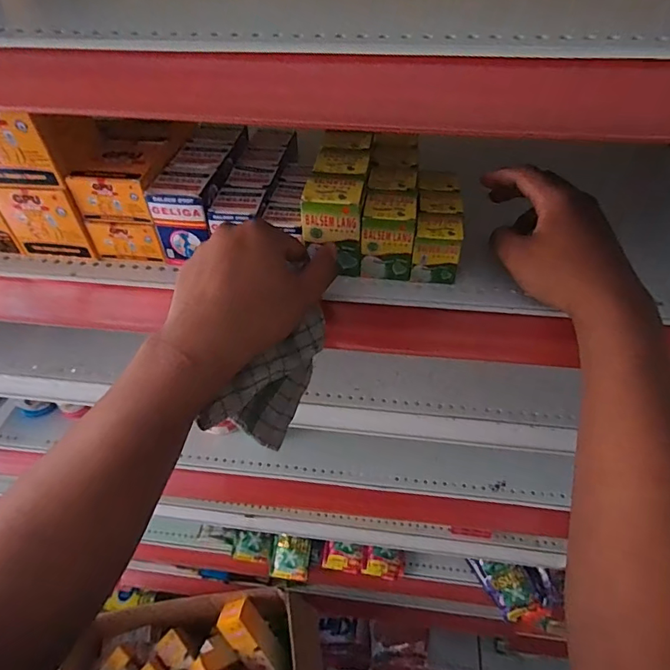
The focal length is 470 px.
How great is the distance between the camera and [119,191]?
1.219ft

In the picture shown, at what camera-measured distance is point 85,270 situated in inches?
16.54

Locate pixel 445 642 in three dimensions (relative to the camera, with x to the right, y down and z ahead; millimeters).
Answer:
(290, 802, 1220)

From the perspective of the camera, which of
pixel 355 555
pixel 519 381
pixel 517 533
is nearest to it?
pixel 519 381

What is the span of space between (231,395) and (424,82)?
0.746ft

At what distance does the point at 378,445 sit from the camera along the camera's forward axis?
2.077 feet

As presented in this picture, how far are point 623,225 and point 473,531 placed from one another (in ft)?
1.597

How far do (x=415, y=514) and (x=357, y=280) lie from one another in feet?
1.609

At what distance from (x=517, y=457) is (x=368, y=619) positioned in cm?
87.1

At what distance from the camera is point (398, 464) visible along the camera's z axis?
0.626 metres

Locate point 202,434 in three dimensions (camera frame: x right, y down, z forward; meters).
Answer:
(-0.184, 0.138, 0.647)

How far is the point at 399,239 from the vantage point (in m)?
0.368

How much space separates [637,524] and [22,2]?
2.781 ft

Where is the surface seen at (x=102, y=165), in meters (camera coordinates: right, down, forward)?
(-0.192, -0.139, 0.384)

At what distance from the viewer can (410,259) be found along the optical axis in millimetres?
378

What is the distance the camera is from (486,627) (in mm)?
1208

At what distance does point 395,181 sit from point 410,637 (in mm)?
1230

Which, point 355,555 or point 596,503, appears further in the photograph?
point 355,555

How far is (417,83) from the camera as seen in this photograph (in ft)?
0.816

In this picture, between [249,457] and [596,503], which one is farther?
[249,457]

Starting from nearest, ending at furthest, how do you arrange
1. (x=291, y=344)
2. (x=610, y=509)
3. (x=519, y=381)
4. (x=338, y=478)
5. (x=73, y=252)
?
(x=610, y=509) < (x=291, y=344) < (x=73, y=252) < (x=519, y=381) < (x=338, y=478)

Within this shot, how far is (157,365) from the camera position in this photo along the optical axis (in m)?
0.284

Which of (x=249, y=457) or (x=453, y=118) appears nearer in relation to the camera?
(x=453, y=118)
